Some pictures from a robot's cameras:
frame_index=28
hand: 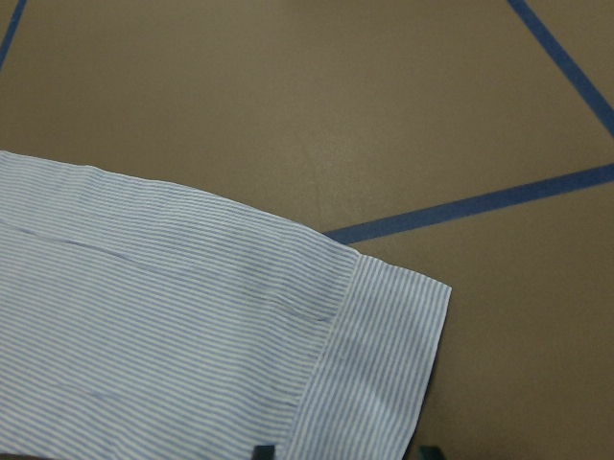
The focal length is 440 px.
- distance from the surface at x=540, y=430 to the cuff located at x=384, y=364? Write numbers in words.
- Six centimetres
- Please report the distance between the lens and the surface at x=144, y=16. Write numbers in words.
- Thirty-seven centimetres
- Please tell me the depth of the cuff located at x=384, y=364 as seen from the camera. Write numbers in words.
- Nineteen centimetres
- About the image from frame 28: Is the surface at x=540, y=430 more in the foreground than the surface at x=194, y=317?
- Yes
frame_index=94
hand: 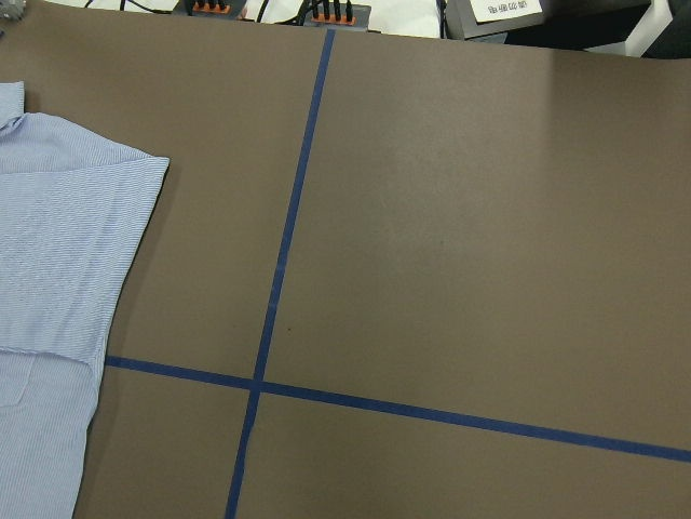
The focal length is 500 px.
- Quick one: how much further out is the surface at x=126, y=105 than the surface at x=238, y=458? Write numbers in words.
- Eleven centimetres
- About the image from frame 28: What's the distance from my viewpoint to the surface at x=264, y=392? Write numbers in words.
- Nineteen centimetres
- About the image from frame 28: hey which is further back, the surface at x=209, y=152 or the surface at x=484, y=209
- The surface at x=209, y=152
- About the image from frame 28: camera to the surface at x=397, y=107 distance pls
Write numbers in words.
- Twenty-six centimetres
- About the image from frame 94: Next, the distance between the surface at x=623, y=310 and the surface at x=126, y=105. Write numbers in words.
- Fifty-six centimetres
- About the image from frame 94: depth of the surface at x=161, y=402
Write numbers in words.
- Forty-eight centimetres
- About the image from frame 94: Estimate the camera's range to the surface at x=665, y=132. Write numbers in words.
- Fifty-one centimetres
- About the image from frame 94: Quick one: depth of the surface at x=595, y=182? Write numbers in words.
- Fifty centimetres
